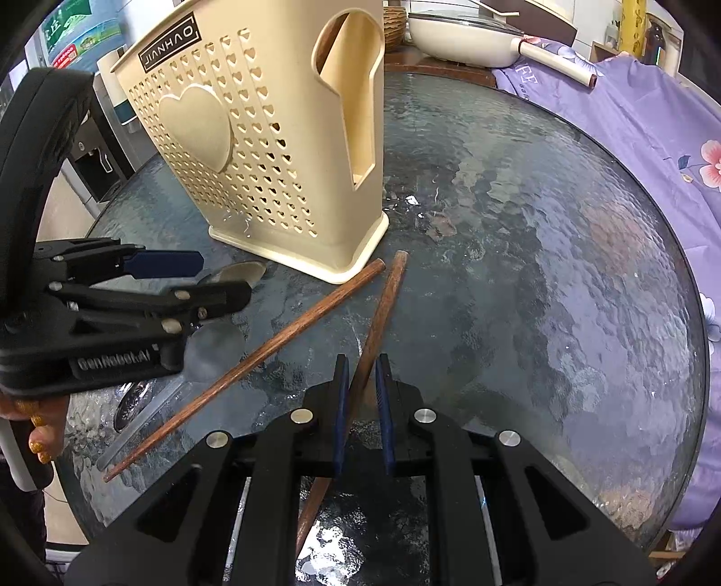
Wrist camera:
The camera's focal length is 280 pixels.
Straight-line distance, the point at 168,197 to the round table at 563,280: 38.3 centimetres.
Straight-line distance, the point at 308,267 to the point at 263,446: 11.4 centimetres.
Straight-line distance, the point at 298,139 to the point at 475,120: 29.8 centimetres.
Straight-line distance, the point at 143,373 to the point at 139,329: 1.6 centimetres.
Of the round table at 563,280 and the point at 139,329, nearest the camera position is the point at 139,329.
Of the two, the point at 263,446 and the point at 298,139, the farther is the point at 298,139.
The scene depth at the point at 475,120 is 27.4 centimetres.
From where the picture was taken, the point at 308,267 is about 16.2 centimetres away.
